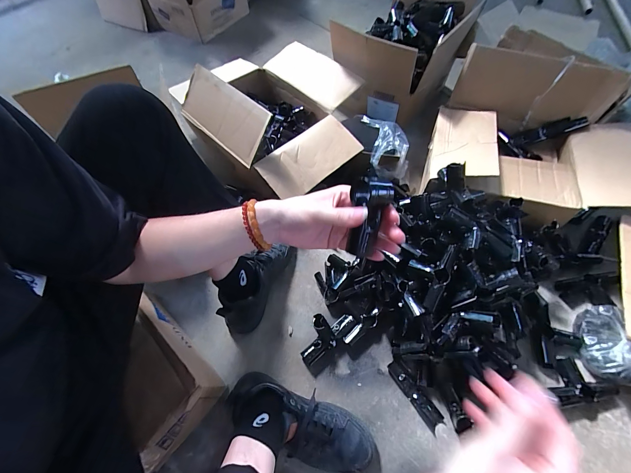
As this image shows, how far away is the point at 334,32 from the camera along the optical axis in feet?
2.97

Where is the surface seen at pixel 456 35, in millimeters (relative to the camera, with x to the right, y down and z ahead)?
(358, -511, 741)

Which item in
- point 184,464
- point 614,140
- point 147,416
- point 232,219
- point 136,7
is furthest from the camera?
point 136,7

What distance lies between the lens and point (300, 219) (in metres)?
0.32

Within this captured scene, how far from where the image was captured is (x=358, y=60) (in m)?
0.89

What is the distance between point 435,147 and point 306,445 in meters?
0.68

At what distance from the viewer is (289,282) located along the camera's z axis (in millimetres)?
694

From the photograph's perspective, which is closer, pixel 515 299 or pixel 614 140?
pixel 515 299

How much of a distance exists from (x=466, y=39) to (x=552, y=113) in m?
0.38

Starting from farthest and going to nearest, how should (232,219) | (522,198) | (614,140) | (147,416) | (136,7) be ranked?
(136,7)
(614,140)
(522,198)
(147,416)
(232,219)

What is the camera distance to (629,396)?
0.57 m

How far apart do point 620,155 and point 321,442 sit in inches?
34.85

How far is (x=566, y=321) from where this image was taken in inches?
25.61

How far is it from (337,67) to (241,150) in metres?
0.40

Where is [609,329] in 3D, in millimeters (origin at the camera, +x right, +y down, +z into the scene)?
(600, 190, 594)

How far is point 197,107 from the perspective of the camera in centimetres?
80.0

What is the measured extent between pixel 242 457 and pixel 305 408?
0.12m

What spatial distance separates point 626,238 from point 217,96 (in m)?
0.97

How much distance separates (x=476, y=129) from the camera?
0.73 metres

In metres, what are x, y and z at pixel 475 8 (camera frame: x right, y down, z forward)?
(0.449, -0.639, 0.816)

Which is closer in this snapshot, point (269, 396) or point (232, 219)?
point (232, 219)

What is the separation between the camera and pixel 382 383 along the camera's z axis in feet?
1.91
